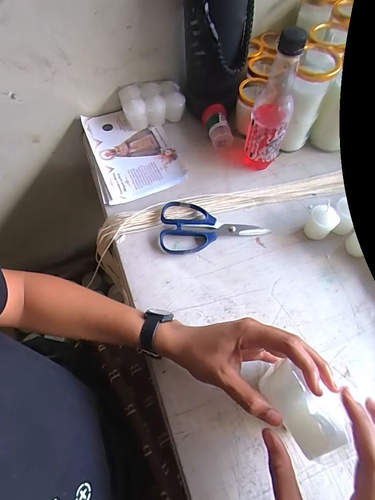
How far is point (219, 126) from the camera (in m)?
0.48
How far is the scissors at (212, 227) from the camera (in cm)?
43.1
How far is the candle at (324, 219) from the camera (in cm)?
41.2
